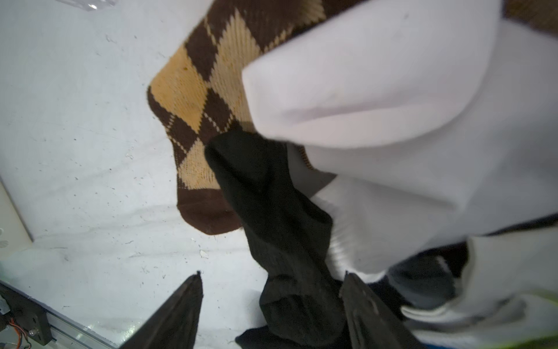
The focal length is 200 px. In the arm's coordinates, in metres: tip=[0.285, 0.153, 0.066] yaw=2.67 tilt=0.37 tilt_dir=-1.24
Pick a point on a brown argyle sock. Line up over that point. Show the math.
Brown argyle sock: pixel (196, 98)
Spot straight below the gripper: (280, 263)
Offset right in the picture: about -0.045 m
Offset up in the picture: about 0.085 m
Picture right, in the arm's axes = (cos(yaw), sin(yaw)) = (cos(2.67), sin(2.67)) = (-0.891, 0.454)
Picture up, in the arm's axes = (-sin(yaw), cos(yaw)) = (-0.454, -0.891)
Move = offset right * picture right + offset up * picture up = -0.045 * (-0.891, 0.454) + 0.085 * (-0.454, -0.891) = (0.002, -0.096) m
New position = tip + move = (0.285, 0.153) + (0.002, -0.096) = (0.287, 0.057) m
Distance to move = sqrt(0.002^2 + (-0.096)^2) = 0.096 m
Lined up already (within 0.02 m)? 0.096 >= 0.02, so no
